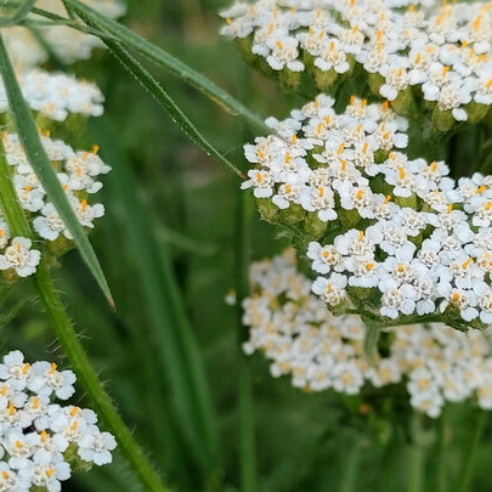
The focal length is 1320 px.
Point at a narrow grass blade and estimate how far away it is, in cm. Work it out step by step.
Location: (163, 312)
Edge pixels: (102, 125), (213, 467)
Size in the image = sqrt((213 - 102)**2 + (467 - 125)**2) = 360 px
Real size ~ 6.3 cm
Distance = focal length * real size / size in the image = 1320 * 6.3 / 360 = 23.1 cm
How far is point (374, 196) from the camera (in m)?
0.172
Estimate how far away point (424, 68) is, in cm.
18.0
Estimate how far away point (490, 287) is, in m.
0.167
